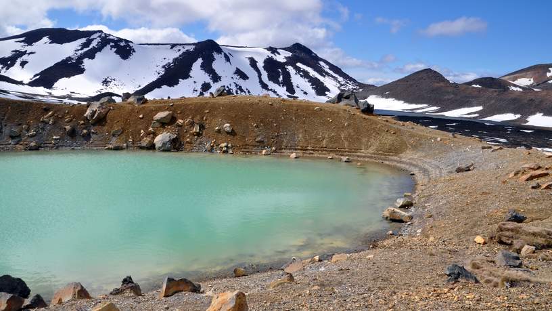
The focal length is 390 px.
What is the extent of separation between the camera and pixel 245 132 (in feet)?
188

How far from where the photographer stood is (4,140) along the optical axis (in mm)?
54531

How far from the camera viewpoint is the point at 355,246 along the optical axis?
21.0 metres

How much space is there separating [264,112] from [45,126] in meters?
32.5

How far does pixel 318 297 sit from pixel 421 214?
55.1 feet

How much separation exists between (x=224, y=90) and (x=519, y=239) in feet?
197

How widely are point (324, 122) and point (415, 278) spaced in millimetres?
45738

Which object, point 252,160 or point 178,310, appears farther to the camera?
point 252,160

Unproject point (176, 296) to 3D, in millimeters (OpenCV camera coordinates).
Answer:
(-3371, 4753, 13094)

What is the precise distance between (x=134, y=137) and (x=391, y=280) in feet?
167

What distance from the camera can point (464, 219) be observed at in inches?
875

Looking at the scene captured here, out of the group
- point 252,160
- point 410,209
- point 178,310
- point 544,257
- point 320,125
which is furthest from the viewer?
point 320,125

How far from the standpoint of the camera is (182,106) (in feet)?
200

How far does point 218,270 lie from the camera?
17844 millimetres

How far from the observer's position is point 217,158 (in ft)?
163

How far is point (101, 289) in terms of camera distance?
51.2ft

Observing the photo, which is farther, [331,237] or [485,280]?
[331,237]

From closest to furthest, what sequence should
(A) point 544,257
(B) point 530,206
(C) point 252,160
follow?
(A) point 544,257 → (B) point 530,206 → (C) point 252,160

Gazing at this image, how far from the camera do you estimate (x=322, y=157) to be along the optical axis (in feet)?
171

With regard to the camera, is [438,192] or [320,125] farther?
[320,125]

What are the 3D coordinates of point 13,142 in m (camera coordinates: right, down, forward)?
(-36.87, -1.80, 54.38)

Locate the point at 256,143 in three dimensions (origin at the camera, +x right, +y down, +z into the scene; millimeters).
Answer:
(-2790, -1762, 56094)

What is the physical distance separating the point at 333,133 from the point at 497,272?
146 feet
